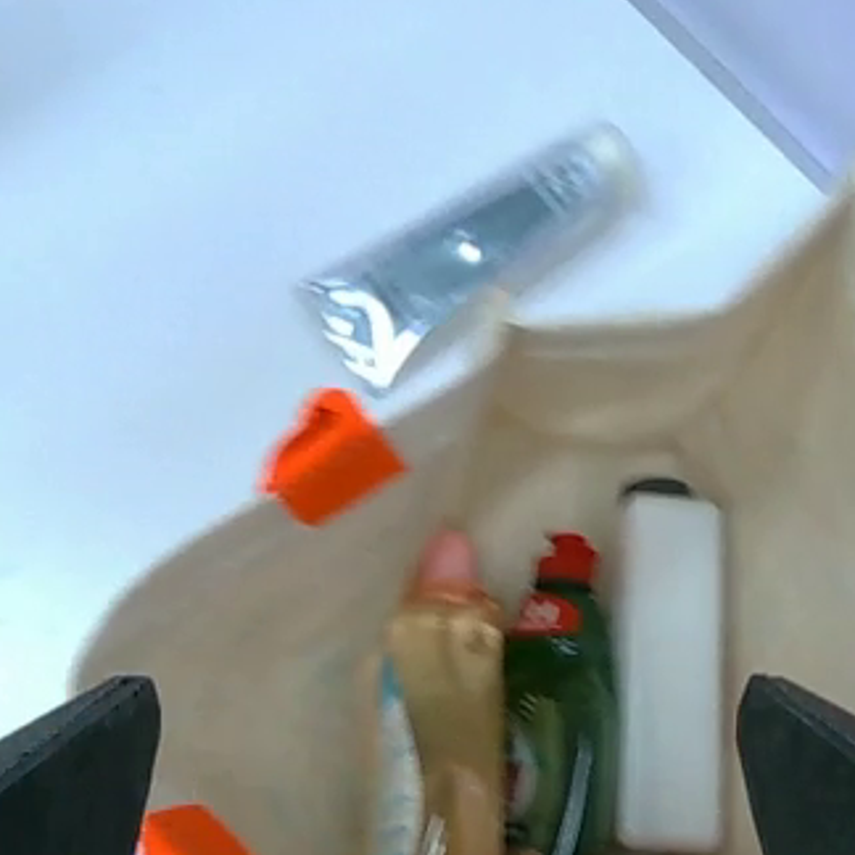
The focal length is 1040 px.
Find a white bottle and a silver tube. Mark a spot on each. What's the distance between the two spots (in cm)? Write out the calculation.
White bottle: at (671, 676), depth: about 45.1 cm
Silver tube: at (473, 246), depth: about 57.1 cm
Offset in the image plane: about 24.0 cm
Depth offset = 57.1 - 45.1 = 12.0 cm
Total distance = sqrt(offset in the image plane^2 + depth offset^2) = sqrt(24.0^2 + 12.0^2) = 26.8 cm
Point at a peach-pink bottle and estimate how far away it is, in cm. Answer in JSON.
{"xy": [442, 808], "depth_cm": 42.0}
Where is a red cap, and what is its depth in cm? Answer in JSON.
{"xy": [571, 560], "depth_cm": 48.2}
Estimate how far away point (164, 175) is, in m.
0.59
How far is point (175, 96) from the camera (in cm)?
60.8
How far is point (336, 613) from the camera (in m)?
0.42
